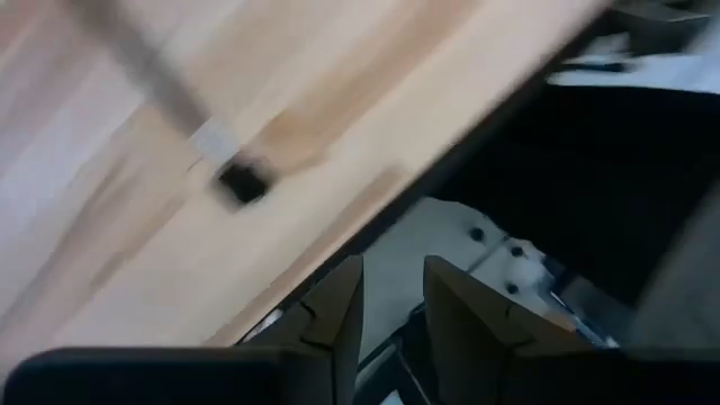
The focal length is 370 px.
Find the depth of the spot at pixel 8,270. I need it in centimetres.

16.2 cm

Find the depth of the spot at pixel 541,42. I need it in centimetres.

22.9 cm

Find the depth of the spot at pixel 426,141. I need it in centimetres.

23.2 cm

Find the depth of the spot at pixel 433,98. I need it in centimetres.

21.5 cm

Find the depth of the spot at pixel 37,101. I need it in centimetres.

13.4 cm

